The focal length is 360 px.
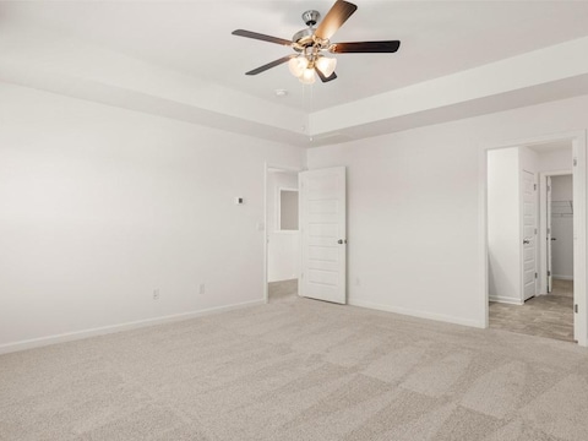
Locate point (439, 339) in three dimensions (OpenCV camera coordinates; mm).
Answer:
(1536, 1280, 4073)

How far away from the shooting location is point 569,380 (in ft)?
10.2

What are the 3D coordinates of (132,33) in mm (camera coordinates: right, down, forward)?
(-1406, -1625, 3046)

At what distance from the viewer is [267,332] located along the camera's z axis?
414cm

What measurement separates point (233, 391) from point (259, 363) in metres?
0.57

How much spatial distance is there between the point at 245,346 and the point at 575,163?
3.93 metres

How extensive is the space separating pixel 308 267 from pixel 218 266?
1723 mm

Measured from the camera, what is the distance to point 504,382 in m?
3.02

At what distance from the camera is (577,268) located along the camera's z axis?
409 cm

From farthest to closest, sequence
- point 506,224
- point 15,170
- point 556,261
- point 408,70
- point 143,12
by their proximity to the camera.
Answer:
point 556,261, point 506,224, point 408,70, point 15,170, point 143,12

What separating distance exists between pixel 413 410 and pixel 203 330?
2.47m

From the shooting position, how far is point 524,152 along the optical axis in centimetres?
637

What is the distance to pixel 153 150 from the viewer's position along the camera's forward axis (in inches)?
170

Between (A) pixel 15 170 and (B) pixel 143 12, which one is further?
(A) pixel 15 170

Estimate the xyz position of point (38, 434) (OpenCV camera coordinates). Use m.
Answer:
(-1.51, 1.26, 2.01)

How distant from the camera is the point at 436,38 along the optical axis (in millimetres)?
3335

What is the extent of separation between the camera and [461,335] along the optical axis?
169 inches

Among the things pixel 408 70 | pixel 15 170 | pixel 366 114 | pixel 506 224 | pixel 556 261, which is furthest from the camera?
pixel 556 261

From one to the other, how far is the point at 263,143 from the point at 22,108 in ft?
10.5

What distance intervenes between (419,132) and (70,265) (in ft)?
15.2

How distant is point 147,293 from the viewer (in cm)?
425

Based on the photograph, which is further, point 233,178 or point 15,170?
point 233,178

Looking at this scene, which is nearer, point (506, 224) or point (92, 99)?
point (92, 99)
